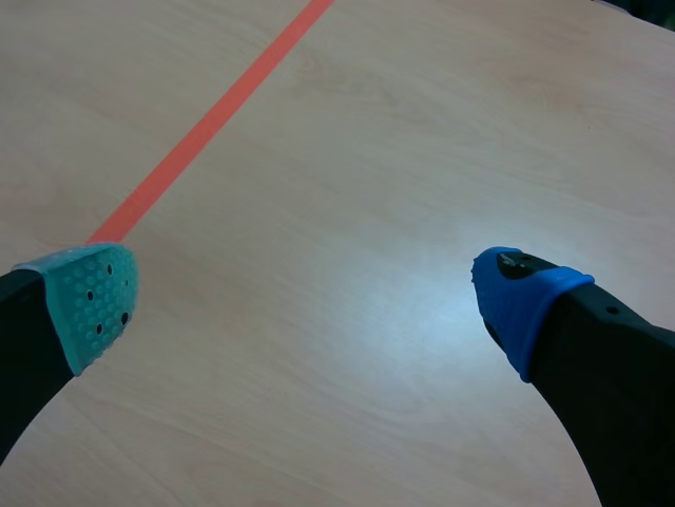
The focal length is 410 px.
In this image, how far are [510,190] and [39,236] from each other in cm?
38.1

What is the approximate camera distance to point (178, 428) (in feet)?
0.842

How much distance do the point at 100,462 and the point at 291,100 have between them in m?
0.316

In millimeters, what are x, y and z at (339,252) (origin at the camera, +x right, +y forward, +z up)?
(-4, 321, -1)

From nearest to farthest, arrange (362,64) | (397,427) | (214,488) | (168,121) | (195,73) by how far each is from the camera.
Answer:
(214,488) < (397,427) < (168,121) < (195,73) < (362,64)

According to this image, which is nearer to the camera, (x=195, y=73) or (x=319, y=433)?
(x=319, y=433)

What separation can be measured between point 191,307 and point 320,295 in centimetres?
9.1

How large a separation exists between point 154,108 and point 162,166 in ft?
0.213

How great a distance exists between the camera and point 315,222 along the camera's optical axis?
1.086 feet

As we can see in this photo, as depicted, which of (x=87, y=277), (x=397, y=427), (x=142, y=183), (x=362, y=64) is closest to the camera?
(x=87, y=277)

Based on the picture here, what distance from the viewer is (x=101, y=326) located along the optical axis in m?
0.095

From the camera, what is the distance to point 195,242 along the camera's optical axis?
1.025ft

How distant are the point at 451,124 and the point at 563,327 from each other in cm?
34.3

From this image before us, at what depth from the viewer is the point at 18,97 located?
352 millimetres

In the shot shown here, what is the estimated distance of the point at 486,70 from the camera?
43.0cm

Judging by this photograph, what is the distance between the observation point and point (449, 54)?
436 millimetres

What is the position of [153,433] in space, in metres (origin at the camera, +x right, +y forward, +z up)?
(-0.118, 0.254, -0.113)

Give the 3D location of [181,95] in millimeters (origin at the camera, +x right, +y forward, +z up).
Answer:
(-147, 373, 141)

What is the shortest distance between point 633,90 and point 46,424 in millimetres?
600

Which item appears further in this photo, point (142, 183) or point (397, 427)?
point (142, 183)

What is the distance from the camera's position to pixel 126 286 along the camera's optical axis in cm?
10.2

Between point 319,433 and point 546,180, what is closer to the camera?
point 319,433

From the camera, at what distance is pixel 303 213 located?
333 millimetres
